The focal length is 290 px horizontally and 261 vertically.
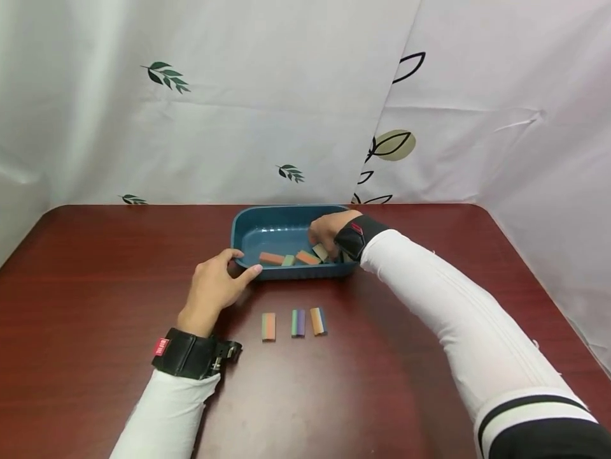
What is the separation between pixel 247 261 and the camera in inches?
21.52

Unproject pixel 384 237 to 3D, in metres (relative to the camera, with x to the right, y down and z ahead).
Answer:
(0.103, 0.012, 0.381)

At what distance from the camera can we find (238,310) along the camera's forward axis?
19.34 inches

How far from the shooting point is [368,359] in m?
0.454

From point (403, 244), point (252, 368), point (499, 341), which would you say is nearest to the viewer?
point (499, 341)

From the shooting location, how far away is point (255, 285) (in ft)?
1.731

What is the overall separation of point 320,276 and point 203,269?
20.9 cm

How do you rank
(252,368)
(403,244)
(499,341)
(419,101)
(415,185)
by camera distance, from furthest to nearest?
(415,185), (419,101), (252,368), (403,244), (499,341)

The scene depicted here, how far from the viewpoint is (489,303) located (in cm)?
28.8

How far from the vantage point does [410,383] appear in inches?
17.22

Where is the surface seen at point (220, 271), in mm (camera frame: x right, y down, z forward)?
(-122, 67, 425)

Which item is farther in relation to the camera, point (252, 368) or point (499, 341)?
point (252, 368)

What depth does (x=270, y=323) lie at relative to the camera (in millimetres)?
466

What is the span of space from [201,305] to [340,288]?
0.256 metres

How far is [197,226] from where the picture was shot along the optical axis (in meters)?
0.694

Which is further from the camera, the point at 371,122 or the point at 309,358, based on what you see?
the point at 371,122

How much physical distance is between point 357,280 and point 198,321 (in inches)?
11.83

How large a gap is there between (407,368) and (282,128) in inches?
19.27

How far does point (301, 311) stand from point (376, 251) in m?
0.188

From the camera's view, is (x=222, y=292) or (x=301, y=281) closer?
(x=222, y=292)

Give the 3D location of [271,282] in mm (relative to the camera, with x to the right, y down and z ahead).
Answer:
(-62, 106, 538)

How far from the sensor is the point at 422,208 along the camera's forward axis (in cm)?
71.1

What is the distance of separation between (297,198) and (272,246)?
0.507 feet
